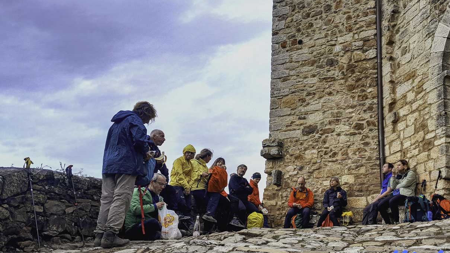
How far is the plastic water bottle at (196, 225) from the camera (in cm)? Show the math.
Endpoints: (197, 215), (195, 236)
Actual size ≈ 30.2 cm
Apparent size = √((197 − 195)² + (236 − 215)²) = 21 px
Focal length ≈ 570 px
Distance from the camera = focal length × actual size ÷ apparent size = 570 × 30.2 ÷ 21 = 819.7 cm
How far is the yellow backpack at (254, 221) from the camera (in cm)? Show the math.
Endpoints: (247, 220), (264, 220)
Actual size ≈ 27.5 cm
Apparent size = 264 − 247 = 17 px
Distance from the camera = focal length × actual size ÷ apparent size = 570 × 27.5 ÷ 17 = 922.1 cm
